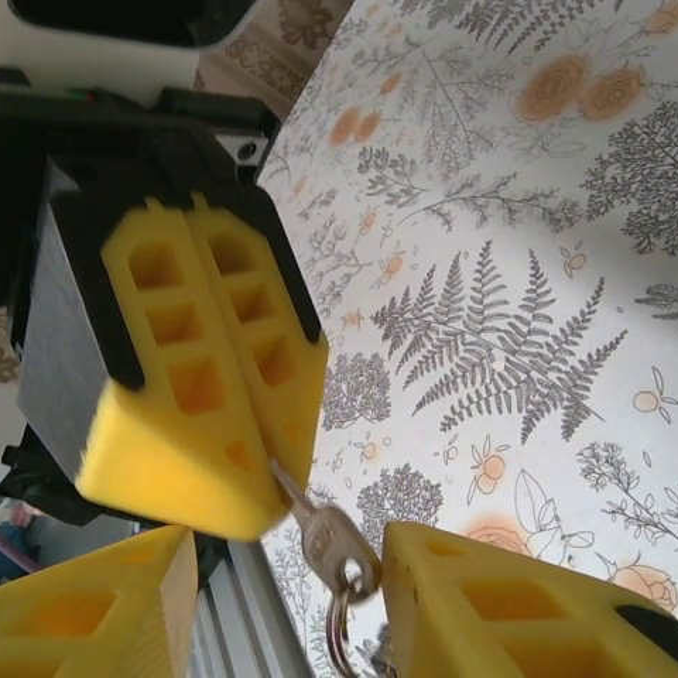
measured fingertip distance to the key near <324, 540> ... 0.6 cm
